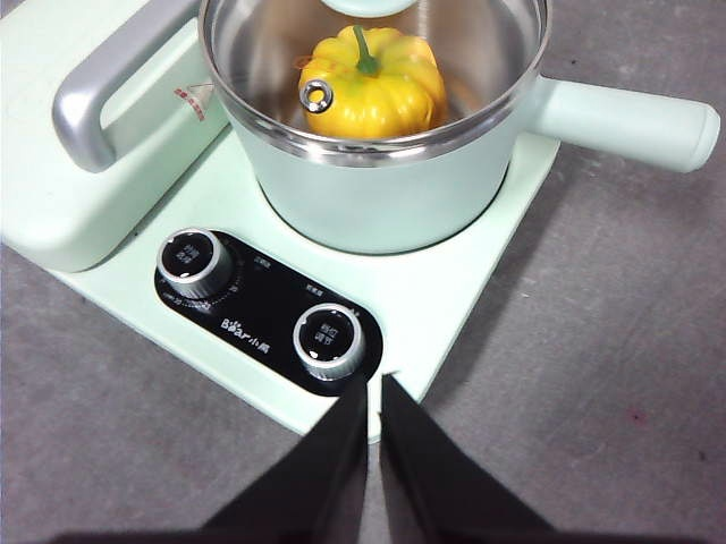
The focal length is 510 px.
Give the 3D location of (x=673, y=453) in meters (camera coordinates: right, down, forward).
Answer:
(0.163, 0.100, 0.278)

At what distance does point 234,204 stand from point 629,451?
0.26 m

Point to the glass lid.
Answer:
[454,45]

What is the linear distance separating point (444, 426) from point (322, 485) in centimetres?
22.7

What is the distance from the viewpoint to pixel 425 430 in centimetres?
9.3

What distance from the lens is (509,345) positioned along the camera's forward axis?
12.17 inches

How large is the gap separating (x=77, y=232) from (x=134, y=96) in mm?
80

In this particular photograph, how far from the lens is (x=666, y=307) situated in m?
0.31

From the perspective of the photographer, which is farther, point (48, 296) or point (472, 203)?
point (48, 296)

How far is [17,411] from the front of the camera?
307 millimetres

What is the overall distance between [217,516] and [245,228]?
234mm

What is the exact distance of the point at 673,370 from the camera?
297 millimetres

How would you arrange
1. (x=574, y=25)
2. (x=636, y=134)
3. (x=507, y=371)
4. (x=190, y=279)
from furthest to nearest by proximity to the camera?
1. (x=574, y=25)
2. (x=507, y=371)
3. (x=190, y=279)
4. (x=636, y=134)

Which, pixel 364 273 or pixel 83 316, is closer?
pixel 364 273

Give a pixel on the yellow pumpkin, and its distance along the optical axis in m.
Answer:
(369,79), 0.266 m

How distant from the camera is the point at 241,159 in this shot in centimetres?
31.2

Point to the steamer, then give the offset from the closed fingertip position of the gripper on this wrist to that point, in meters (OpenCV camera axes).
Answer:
[386, 193], offset (0.005, -0.064, 0.103)

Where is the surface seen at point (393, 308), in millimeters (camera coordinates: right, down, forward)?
(11, 20, 265)

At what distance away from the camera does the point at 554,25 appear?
1.389ft

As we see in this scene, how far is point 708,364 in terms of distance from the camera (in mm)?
298
